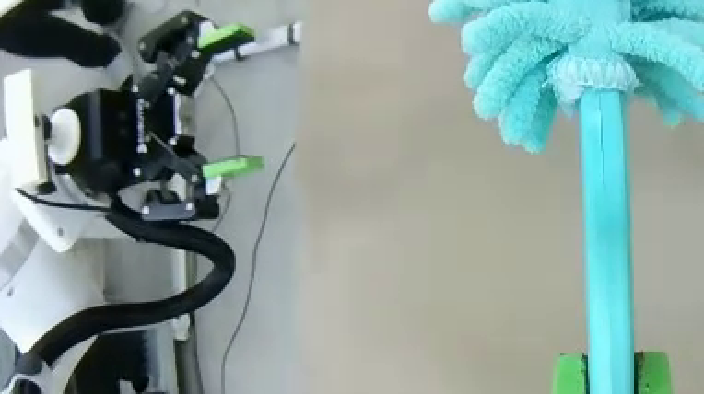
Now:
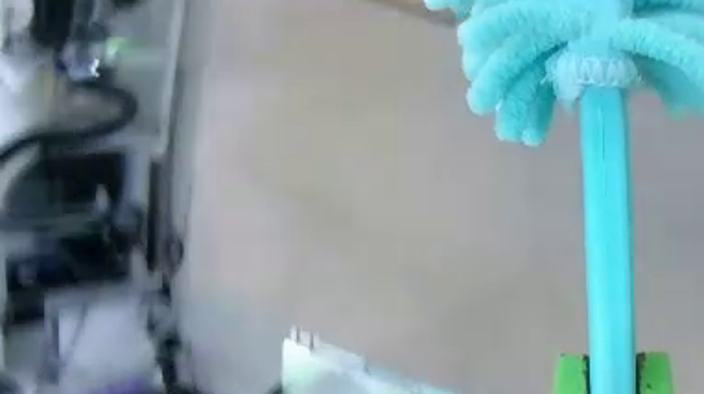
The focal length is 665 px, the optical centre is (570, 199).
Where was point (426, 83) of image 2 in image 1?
[633, 182]
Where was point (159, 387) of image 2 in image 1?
out of view
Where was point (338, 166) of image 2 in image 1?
[522, 307]
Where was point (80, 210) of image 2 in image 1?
out of view
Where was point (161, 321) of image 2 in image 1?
out of view
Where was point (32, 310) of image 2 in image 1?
out of view
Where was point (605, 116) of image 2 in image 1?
moved
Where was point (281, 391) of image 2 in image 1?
out of view
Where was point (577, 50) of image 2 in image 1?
moved
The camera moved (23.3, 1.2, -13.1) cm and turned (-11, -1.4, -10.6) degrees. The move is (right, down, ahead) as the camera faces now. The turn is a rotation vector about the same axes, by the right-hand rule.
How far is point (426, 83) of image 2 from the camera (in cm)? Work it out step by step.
Same point in image 1: (633, 182)
Lens distortion: small
Without the rotation = (633, 182) rotated by (11, 1.4, 10.6) degrees = (665, 66)
Parallax in x = 665 − 426 = 239 px
Pixels from centre = 665 − 570 = 95 px
Depth = (focal length × move right − pixels from centre × move ahead) ÷ parallax = (665 × 23.3 − 95 × (-13.1)) ÷ 239 = (15494.5 − (-1244.5)) ÷ 239 = 16739 ÷ 239 = 70.0 cm
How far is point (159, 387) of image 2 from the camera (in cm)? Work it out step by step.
Same point in image 1: out of view, so can't triangulate
Depth by eye ≈ 209.6 cm
